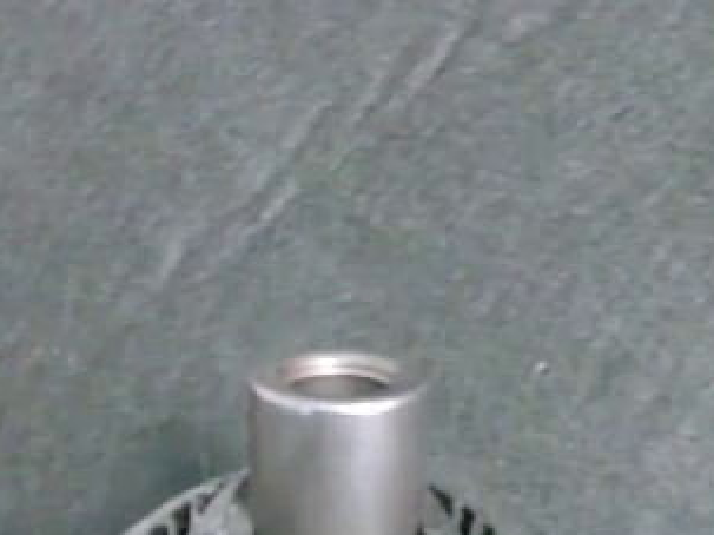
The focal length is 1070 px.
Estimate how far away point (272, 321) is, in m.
0.18
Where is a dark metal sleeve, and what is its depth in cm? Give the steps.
Location: (335, 481)
Edge pixels: (258, 532), (418, 532)
Span in pixels = 418 − 258 = 160 px
Physical span ≈ 1.8 cm
Distance from the camera = focal length × physical span / span in pixels = 1070 × 1.8 / 160 = 12.0 cm
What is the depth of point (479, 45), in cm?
18.2
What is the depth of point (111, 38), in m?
0.20
